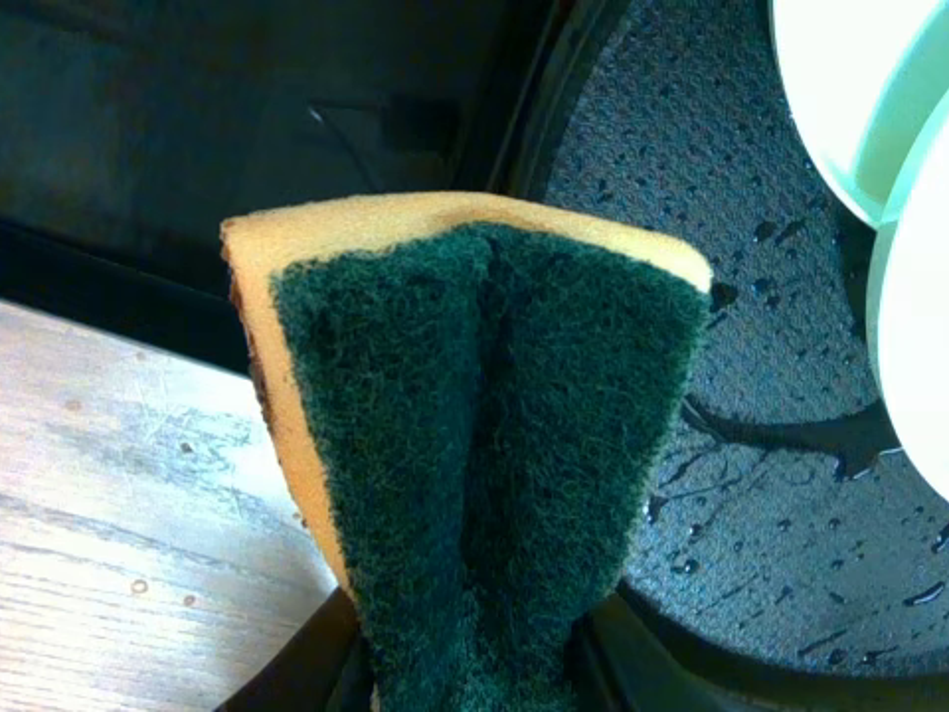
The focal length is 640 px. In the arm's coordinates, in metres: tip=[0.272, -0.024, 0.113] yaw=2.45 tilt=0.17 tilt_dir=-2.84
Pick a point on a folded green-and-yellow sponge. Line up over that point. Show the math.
Folded green-and-yellow sponge: at (479, 436)
Where the gripper would land: (467, 585)
Gap right in the picture ≈ 0.000 m
Gap up in the picture ≈ 0.033 m
Picture right, in the arm's axes = (cos(yaw), sin(yaw)) = (cos(2.45), sin(2.45)) = (-0.770, 0.638)
Picture up, in the arm's axes = (-sin(yaw), cos(yaw)) = (-0.638, -0.770)
Move = gap right × picture right + gap up × picture up = 0.000 × (-0.770, 0.638) + 0.033 × (-0.638, -0.770) = (-0.021, -0.025) m
Target = tip + move = (0.272, -0.024) + (-0.021, -0.025) = (0.251, -0.049) m
Distance to move = √((-0.021)² + (-0.025)²) = 0.033 m
Lined up already (within 0.02 m)? 0.033 ≥ 0.02, so no
